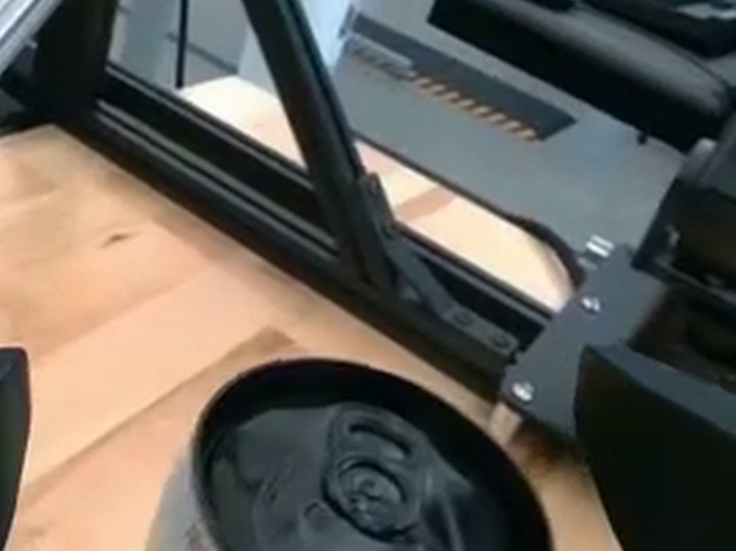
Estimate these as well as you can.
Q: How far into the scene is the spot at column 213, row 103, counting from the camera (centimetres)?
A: About 58.5 centimeters.
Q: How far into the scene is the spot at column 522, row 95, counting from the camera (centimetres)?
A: About 333.4 centimeters.
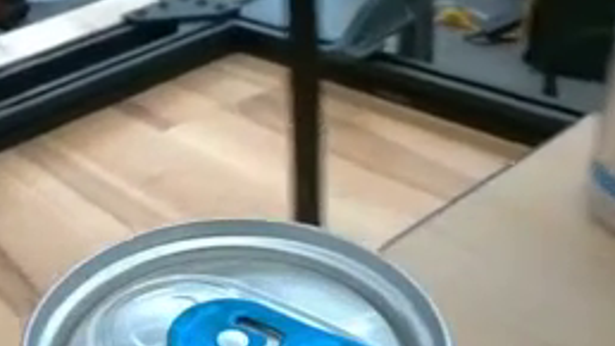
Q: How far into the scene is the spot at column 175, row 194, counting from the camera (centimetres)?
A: About 38.3 centimeters.
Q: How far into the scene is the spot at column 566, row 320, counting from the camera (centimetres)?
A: About 23.2 centimeters.
